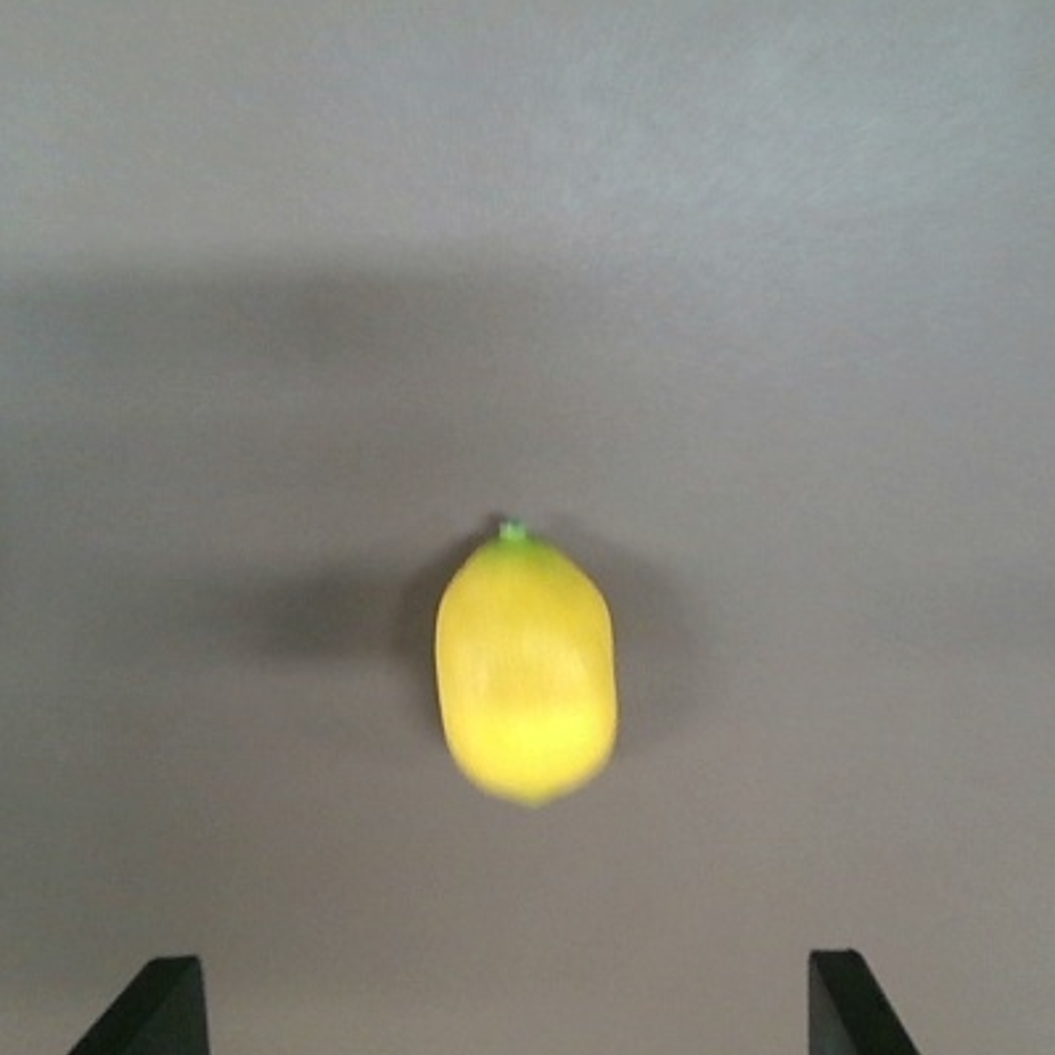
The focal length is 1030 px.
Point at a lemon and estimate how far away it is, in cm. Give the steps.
Pixel: (527, 680)
Opposite edges: (516, 524), (534, 804)
Span in pixels = √((534 - 516)² + (804 - 524)²) = 281 px
Physical span ≈ 9.5 cm
Depth = focal length × physical span / span in pixels = 1030 × 9.5 / 281 = 34.8 cm
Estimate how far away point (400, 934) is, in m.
0.417
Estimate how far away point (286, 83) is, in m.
0.315
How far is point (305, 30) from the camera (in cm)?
31.0
